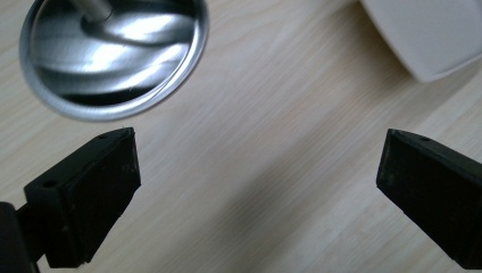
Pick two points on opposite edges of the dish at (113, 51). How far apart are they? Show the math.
Real span ≈ 13.8 cm
Opposite edges: (21, 60), (198, 60)
Span in the image = 198 - 21 = 177 px
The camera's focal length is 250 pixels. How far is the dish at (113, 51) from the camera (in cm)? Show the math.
Depth = focal length * real span / span in the image = 250 * 13.8 / 177 = 19.5 cm
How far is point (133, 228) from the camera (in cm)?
15.8
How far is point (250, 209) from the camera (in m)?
0.156
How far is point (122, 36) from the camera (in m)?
0.183
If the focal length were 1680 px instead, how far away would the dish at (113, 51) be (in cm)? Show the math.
Depth = focal length * real span / span in the image = 1680 * 13.8 / 177 = 131.0 cm
